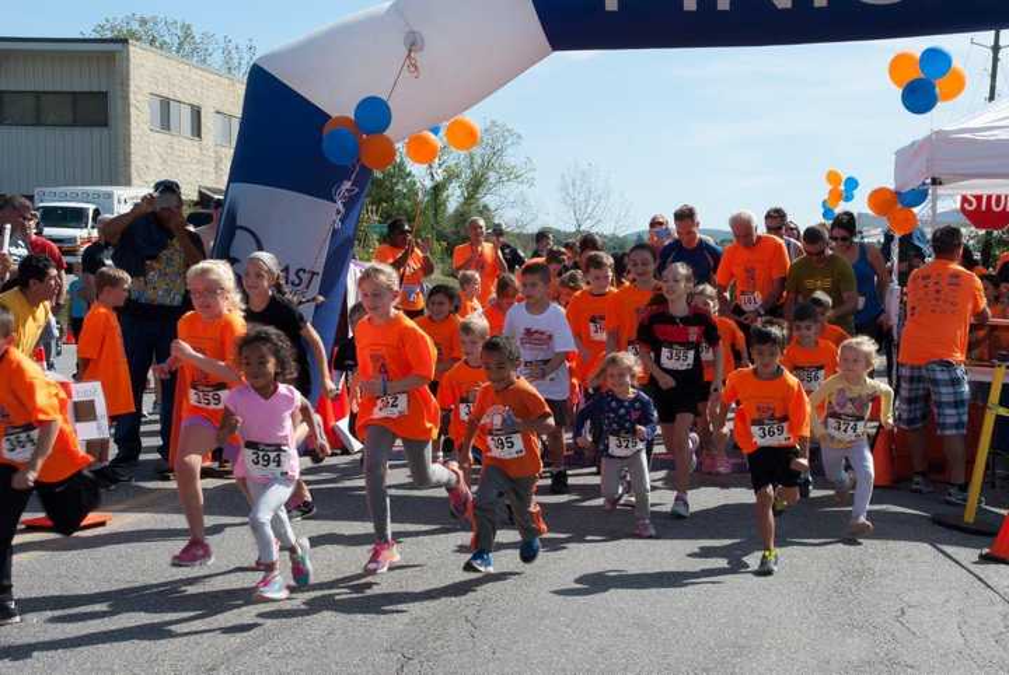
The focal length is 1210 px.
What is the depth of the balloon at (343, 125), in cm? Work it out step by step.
Edge pixels: (322, 129), (360, 133)
True size ≈ 27.2 cm
Size in the image = sqrt((360 - 322)^2 + (133 - 129)^2) = 38 px
Depth = focal length * true size / size in the image = 1210 * 27.2 / 38 = 866.1 cm
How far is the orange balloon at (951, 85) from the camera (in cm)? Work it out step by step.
Edge pixels: (953, 66), (953, 100)
True size ≈ 29.7 cm
Size in the image = 100 - 66 = 34 px
Depth = focal length * true size / size in the image = 1210 * 29.7 / 34 = 1057.0 cm
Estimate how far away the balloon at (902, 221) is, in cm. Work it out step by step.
Edge pixels: (886, 221), (918, 221)
True size ≈ 30.5 cm
Size in the image = 918 - 886 = 32 px
Depth = focal length * true size / size in the image = 1210 * 30.5 / 32 = 1153.3 cm
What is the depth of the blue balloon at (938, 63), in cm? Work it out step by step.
Edge pixels: (918, 63), (953, 63)
True size ≈ 28.8 cm
Size in the image = 953 - 918 = 35 px
Depth = focal length * true size / size in the image = 1210 * 28.8 / 35 = 995.7 cm
